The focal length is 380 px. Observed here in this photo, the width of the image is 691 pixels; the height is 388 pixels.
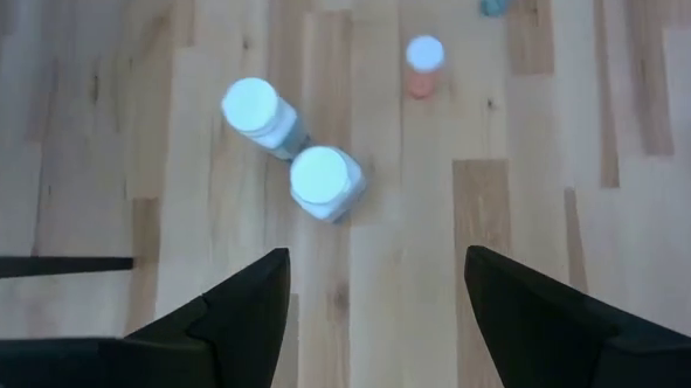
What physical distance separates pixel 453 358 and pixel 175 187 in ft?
0.936

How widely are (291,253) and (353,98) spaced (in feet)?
0.488

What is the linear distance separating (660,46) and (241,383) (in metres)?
0.414

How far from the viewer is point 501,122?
327 mm

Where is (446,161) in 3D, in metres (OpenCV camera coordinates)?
(0.086, -0.028, 0.327)

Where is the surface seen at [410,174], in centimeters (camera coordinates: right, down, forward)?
(5.7, -1.7, 32.9)

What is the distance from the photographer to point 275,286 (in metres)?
0.088

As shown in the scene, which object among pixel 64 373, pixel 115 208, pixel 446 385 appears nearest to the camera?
pixel 64 373

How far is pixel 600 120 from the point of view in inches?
12.51

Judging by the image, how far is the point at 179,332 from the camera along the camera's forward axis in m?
0.060

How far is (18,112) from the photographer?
1.247 feet

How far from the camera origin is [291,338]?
320 mm

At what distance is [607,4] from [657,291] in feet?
0.808

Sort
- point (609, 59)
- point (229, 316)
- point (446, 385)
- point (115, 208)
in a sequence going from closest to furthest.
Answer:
point (229, 316) < point (446, 385) < point (609, 59) < point (115, 208)

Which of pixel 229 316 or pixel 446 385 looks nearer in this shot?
pixel 229 316

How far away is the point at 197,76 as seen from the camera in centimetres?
36.4

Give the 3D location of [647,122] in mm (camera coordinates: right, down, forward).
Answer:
(250, -60, 314)

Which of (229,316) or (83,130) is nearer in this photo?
(229,316)

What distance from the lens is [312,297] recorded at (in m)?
0.323

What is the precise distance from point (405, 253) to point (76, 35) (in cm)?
39.6

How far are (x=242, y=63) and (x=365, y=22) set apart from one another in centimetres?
12.2

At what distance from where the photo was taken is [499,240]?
1.027 ft

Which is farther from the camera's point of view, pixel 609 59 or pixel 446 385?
pixel 609 59
